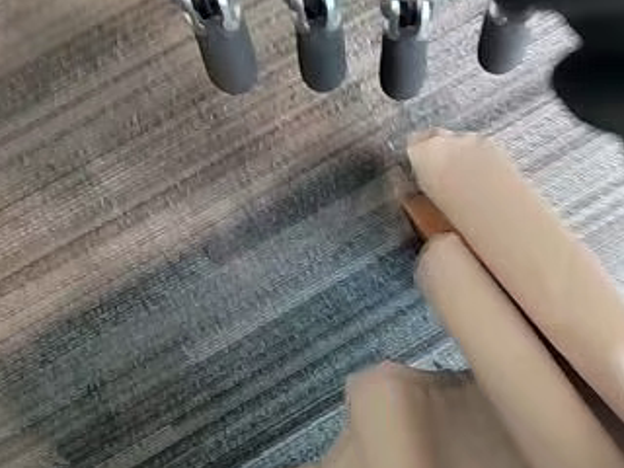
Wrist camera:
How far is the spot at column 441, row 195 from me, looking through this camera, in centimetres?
~46.6 cm

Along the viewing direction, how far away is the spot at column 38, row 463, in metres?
~0.589 m

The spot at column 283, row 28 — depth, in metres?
~0.477 m

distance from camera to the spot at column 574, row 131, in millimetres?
~529 mm

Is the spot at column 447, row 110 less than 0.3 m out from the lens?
no

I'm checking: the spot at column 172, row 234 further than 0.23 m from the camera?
yes

